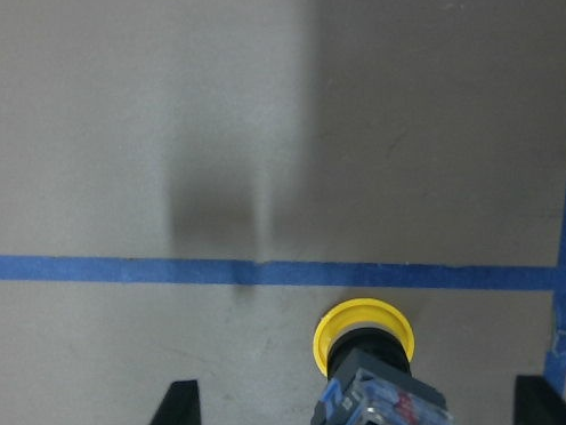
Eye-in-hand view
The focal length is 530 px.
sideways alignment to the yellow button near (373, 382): 0.5 cm right
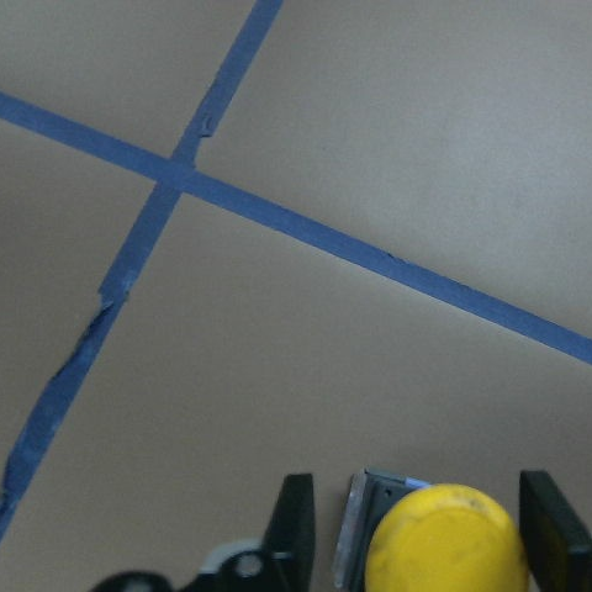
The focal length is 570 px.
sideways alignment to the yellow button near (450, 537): 0.6 cm right
